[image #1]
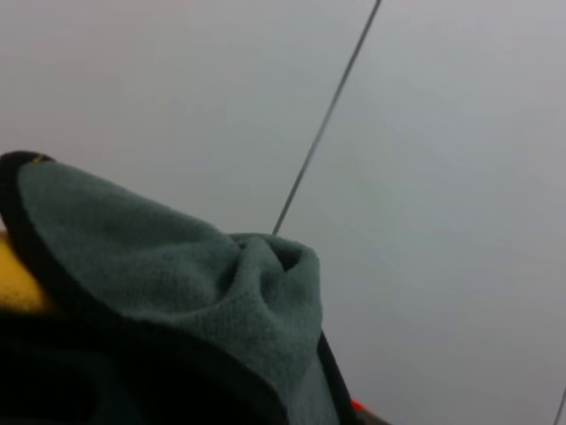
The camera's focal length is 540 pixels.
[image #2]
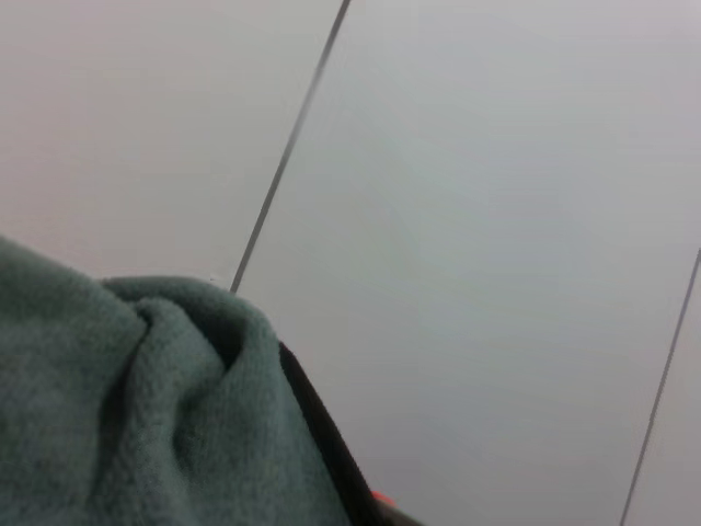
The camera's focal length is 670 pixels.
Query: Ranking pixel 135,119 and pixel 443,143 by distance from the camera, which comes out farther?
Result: pixel 443,143
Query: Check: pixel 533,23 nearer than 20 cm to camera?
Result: nope
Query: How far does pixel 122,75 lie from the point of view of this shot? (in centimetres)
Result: 35.3
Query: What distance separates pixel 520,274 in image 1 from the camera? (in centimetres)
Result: 55.8
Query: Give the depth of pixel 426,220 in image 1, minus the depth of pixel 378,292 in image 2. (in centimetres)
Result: 8.3
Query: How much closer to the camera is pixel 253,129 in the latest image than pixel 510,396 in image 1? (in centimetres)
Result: 16.0
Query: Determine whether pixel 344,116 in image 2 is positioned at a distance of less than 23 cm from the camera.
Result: nope
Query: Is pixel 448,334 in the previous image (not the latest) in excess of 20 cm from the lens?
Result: yep
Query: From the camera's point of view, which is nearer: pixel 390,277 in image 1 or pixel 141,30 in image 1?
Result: pixel 141,30 in image 1
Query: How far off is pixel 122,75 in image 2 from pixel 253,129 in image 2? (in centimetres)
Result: 7.6
